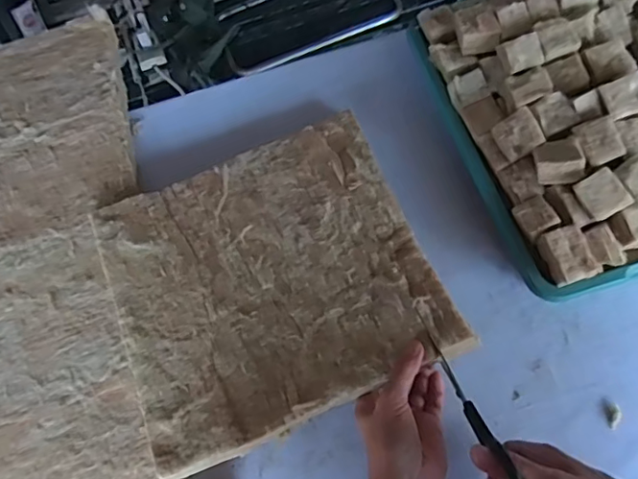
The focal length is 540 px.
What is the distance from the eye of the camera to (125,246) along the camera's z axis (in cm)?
53.3

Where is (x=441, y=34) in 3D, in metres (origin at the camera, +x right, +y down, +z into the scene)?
(0.132, -0.222, 0.587)

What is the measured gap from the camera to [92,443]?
48.6 cm

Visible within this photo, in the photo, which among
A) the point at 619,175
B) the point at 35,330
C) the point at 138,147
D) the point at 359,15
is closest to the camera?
the point at 619,175

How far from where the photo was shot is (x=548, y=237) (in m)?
0.49

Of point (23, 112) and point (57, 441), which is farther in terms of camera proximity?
point (23, 112)

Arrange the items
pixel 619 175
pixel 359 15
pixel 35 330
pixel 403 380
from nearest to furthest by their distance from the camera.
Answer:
pixel 403 380
pixel 619 175
pixel 35 330
pixel 359 15

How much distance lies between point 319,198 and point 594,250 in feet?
0.85

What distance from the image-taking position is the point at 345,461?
0.50 m

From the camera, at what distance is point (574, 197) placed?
1.625ft

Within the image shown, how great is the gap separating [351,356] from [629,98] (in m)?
0.34

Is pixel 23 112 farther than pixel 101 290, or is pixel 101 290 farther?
pixel 23 112

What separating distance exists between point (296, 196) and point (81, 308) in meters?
0.25

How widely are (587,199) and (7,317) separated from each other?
568mm

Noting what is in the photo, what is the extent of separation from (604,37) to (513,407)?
0.37 metres

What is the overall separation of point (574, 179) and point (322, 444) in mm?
332

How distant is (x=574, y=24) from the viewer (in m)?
0.53

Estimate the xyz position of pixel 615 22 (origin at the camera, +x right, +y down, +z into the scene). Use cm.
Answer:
(29.0, -21.3, 53.7)

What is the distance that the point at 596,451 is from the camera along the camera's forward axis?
1.595 ft

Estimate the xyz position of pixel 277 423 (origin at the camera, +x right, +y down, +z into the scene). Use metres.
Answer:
(-0.035, 0.155, 0.453)

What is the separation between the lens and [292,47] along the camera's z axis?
1.25 m

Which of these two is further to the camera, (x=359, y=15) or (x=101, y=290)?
(x=359, y=15)

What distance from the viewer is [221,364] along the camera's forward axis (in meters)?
0.48
